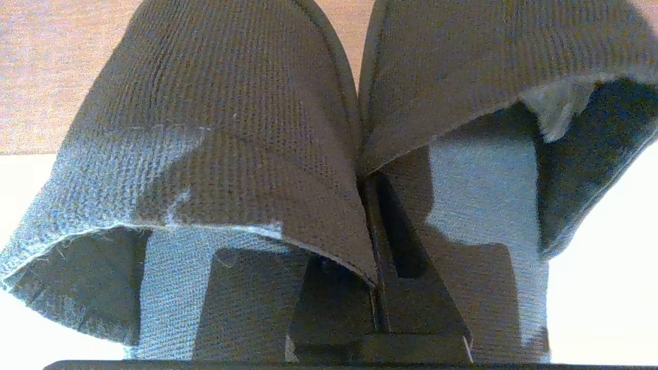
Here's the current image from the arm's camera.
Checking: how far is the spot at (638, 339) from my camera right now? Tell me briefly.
Around 0.200 m.

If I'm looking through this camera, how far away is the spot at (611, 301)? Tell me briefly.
It's 0.203 m away.

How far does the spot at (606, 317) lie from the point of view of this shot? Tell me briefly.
Somewhere near 0.203 m.

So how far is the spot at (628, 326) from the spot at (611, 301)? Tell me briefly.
Roughly 0.017 m.

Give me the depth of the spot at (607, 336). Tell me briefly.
Its depth is about 0.201 m.

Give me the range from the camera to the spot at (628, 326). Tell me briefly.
It's about 0.201 m away.

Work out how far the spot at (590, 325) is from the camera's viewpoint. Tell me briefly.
0.202 m from the camera.

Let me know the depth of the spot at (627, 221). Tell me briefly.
Around 0.208 m.

